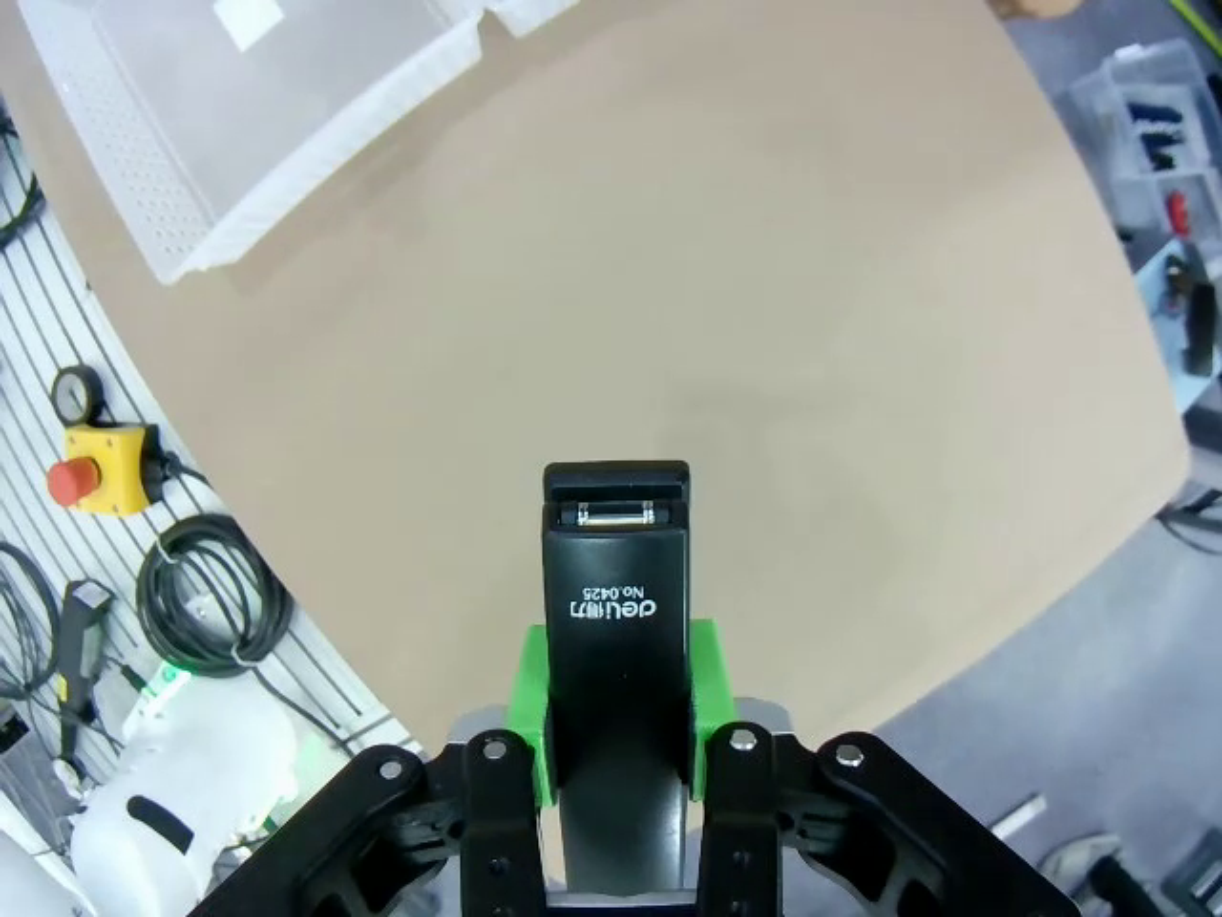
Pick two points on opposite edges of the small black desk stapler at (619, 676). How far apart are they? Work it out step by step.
Real span ≈ 2.6 cm
Endpoints: (549, 678), (692, 675)
Apparent span = sqrt((692 - 549)^2 + (678 - 675)^2) = 143 px
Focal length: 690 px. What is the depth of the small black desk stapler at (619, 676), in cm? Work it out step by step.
Distance = focal length * real span / apparent span = 690 * 2.6 / 143 = 12.5 cm
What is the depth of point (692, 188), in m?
0.36
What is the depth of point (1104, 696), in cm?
154.1
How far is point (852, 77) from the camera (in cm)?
34.1
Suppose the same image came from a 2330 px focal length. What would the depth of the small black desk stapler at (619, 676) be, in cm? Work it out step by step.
Distance = focal length * real span / apparent span = 2330 * 2.6 / 143 = 42.4 cm
